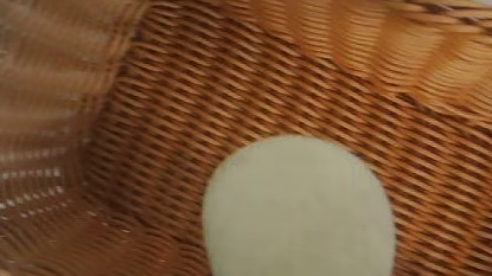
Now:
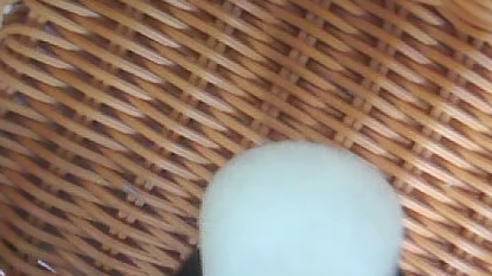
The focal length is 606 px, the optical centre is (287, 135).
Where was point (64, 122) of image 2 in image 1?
[146, 126]
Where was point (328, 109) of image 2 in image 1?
[282, 112]
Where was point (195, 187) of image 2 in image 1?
[216, 159]
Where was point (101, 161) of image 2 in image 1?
[165, 146]
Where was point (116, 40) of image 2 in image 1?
[172, 82]
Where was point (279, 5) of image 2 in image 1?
[254, 60]
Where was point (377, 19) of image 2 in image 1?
[305, 65]
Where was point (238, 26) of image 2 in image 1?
[234, 72]
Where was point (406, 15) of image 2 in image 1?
[319, 62]
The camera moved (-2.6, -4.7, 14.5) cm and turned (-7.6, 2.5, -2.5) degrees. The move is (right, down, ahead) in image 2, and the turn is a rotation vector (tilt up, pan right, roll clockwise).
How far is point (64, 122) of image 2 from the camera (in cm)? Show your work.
In image 1: (146, 126)
Lens distortion: small
Corrected for the turn = (146, 126) rotated by (7.6, -2.5, 2.5) degrees = (118, 38)
Shift in y = 38 - 122 = -84 px
Pixels from centre = 38 - 135 = -97 px
Depth = (focal length * move down - pixels from centre * move ahead) / shift = (606 * (-4.7) - (-97) * 14.5) / (-84) = (-2848.2 - (-1406.5)) / (-84) = -1441.7 / (-84) = 17.2 cm
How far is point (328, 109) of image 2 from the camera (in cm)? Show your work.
In image 1: (282, 112)
Lens distortion: small
Corrected for the turn = (282, 112) rotated by (7.6, -2.5, 2.5) degrees = (258, 30)
Shift in y = 30 - 109 = -79 px
Pixels from centre = 30 - 135 = -105 px
Depth = (focal length * move down - pixels from centre * move ahead) / shift = (606 * (-4.7) - (-105) * 14.5) / (-79) = (-2848.2 - (-1522.5)) / (-79) = -1325.7 / (-79) = 16.8 cm
